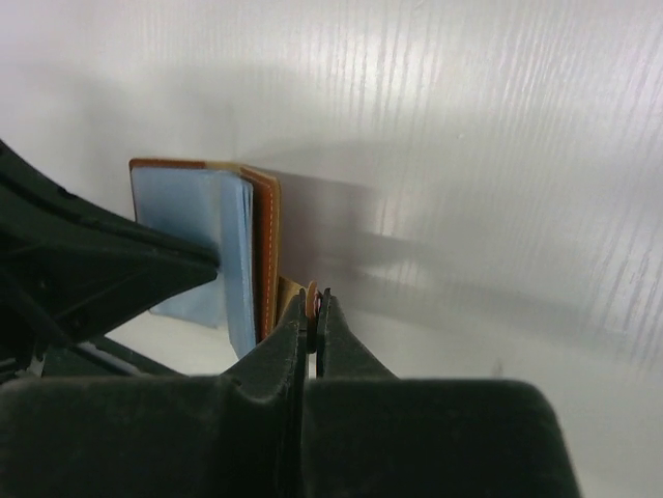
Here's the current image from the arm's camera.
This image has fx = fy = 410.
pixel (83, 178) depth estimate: 283 millimeters
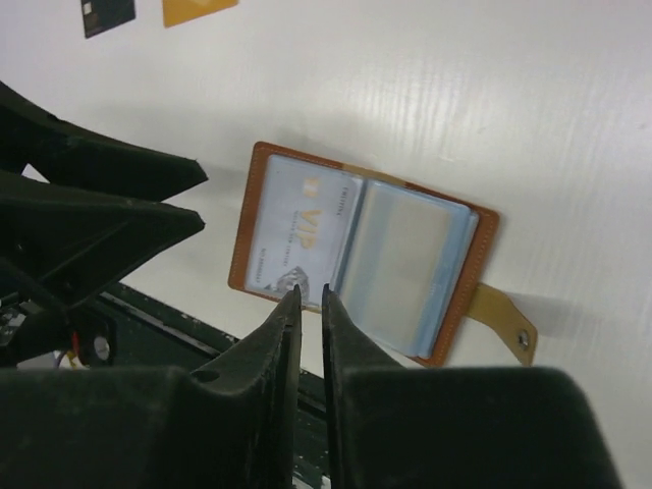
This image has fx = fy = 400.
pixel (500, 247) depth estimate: 217 millimeters
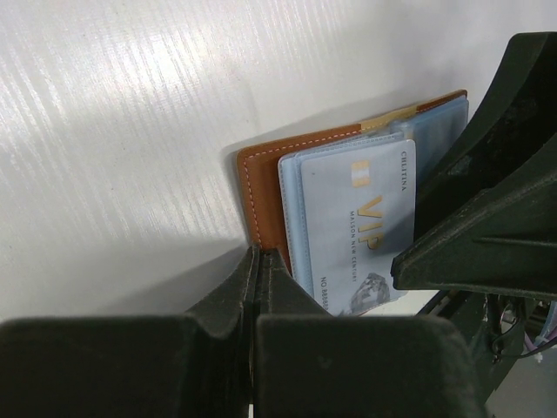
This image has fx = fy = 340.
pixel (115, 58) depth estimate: 111 millimeters
